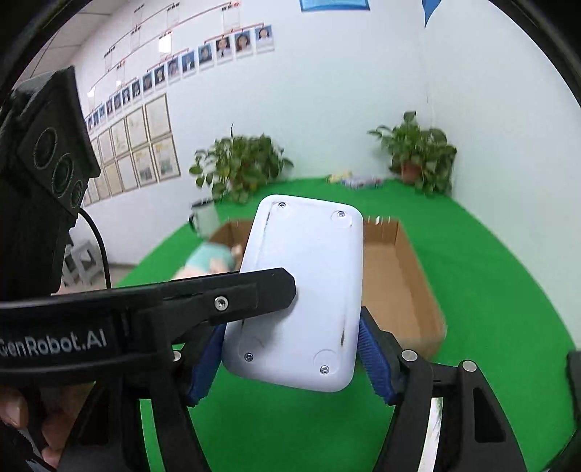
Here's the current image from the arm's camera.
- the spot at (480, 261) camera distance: 424mm
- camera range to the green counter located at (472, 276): 388mm
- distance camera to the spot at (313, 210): 129mm
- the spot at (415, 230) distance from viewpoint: 602mm
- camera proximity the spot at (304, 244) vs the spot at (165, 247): The spot at (304, 244)
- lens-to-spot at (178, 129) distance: 1256mm
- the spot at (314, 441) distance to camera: 191mm
